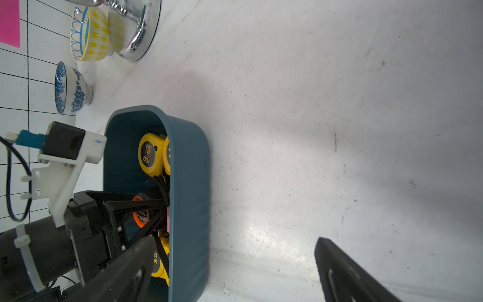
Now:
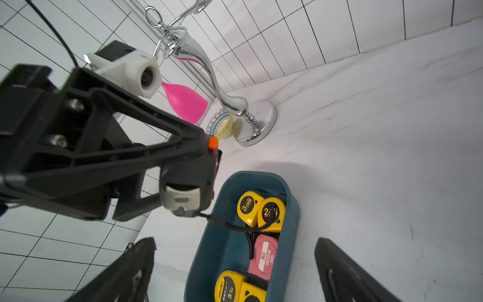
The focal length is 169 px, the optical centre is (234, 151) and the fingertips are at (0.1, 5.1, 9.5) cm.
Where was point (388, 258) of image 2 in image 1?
[307, 182]
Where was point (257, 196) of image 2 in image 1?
[155, 139]
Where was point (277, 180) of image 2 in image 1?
[154, 114]
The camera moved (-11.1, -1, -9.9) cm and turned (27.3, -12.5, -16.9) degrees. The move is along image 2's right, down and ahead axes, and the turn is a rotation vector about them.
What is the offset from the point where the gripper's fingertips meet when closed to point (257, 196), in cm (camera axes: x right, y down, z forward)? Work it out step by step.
Same point in image 1: (155, 139)
Lens distortion: small
Corrected for the turn = (155, 139) rotated by (-27.3, 12.5, 16.9) degrees = (188, 203)
Disparity in x = 188 - 257 = -69 px
Pixels from centre = 188 - 234 = -46 px
Depth = (focal length × move right - pixels from centre × move ahead) / disparity = (169 × (-11.1) - (-46) × (-9.9)) / (-69) = (-1875.9 - 455.4) / (-69) = -2331.3 / (-69) = 33.8 cm
Right of the camera ≈ 4.5 cm
Down from the camera ≈ 8.5 cm
Offset = (right, down, depth) - fingertips = (4.5, 8.5, 33.8) - (0.1, 5.1, 9.5) = (4.4, 3.4, 24.3) cm
Between the fingers? no
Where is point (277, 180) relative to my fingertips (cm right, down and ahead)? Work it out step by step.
Same point in image 1: (154, 114)
Lens distortion: small
Corrected for the turn = (154, 114) rotated by (-27.3, 12.5, 16.9) degrees = (198, 180)
Disparity in x = 198 - 277 = -79 px
Pixels from centre = 198 - 234 = -36 px
Depth = (focal length × move right - pixels from centre × move ahead) / disparity = (169 × (-11.1) - (-36) × (-9.9)) / (-79) = (-1875.9 - 356.4) / (-79) = -2232.3 / (-79) = 28.3 cm
Right of the camera ≈ 7.1 cm
Down from the camera ≈ 4.5 cm
Offset = (right, down, depth) - fingertips = (7.1, 4.5, 28.3) - (0.1, 5.1, 9.5) = (7.0, -0.6, 18.8) cm
Between the fingers? no
